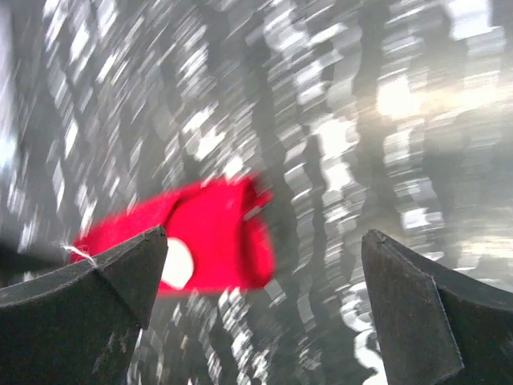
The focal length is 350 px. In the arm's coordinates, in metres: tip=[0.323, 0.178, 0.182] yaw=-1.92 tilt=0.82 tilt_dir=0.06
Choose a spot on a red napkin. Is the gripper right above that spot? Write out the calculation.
Red napkin: at (200, 212)
Spot straight below the gripper: (344, 191)
Offset right in the image: about -0.129 m
Offset up in the image: about -0.023 m
Image right, in the arm's axes = (cos(yaw), sin(yaw)) = (cos(-1.92), sin(-1.92)) = (-0.342, -0.940)
Image up, in the arm's axes = (-sin(yaw), cos(yaw)) = (0.940, -0.342)
Move = offset right * image right + offset up * image up = -0.129 * (-0.342, -0.940) + (-0.023) * (0.940, -0.342) = (0.022, 0.129) m
New position = tip + move = (0.323, 0.178) + (0.022, 0.129) = (0.345, 0.307) m
Length of the move = sqrt(0.022^2 + 0.129^2) = 0.131 m
Lined up (within 0.02 m)? 0.131 >= 0.02, so no
